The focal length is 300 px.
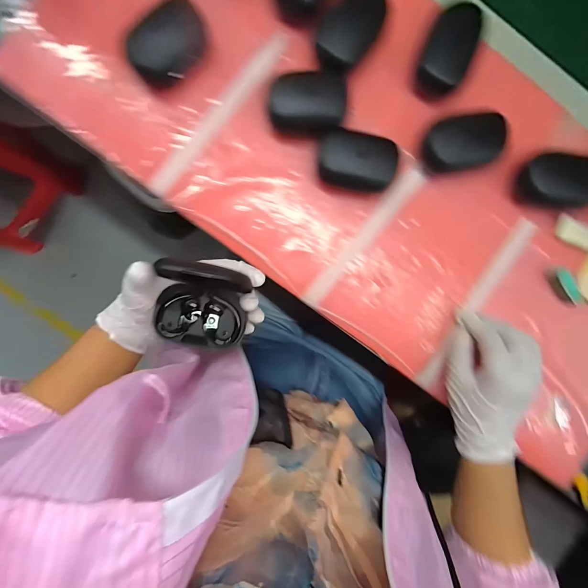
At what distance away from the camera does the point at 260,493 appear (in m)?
0.201

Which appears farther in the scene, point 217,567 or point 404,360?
point 404,360

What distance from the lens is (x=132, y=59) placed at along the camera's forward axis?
0.292 meters

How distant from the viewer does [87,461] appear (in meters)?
0.154

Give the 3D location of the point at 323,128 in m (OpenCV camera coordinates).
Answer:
(0.032, -0.175, 0.312)

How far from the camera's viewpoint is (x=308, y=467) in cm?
22.0

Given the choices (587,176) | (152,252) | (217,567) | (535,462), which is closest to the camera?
(217,567)

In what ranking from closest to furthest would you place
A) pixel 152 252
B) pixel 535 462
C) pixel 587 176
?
pixel 587 176
pixel 535 462
pixel 152 252

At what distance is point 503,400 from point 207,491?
283mm

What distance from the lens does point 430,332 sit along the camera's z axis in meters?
0.333

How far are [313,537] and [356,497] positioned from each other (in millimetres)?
58

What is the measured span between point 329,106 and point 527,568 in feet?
1.644

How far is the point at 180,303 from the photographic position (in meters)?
0.290

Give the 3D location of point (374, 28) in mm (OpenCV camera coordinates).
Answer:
(81, -266, 296)

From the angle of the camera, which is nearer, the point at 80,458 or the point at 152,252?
the point at 80,458

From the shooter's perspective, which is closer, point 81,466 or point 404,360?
point 81,466

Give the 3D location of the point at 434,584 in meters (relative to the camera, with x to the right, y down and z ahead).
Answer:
(0.093, 0.192, 0.196)

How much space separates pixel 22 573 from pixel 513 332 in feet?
1.249

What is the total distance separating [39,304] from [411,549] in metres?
1.346

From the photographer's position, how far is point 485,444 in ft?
0.953

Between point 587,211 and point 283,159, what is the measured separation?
331 mm

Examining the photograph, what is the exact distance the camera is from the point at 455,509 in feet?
1.084

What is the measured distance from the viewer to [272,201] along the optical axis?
0.321m
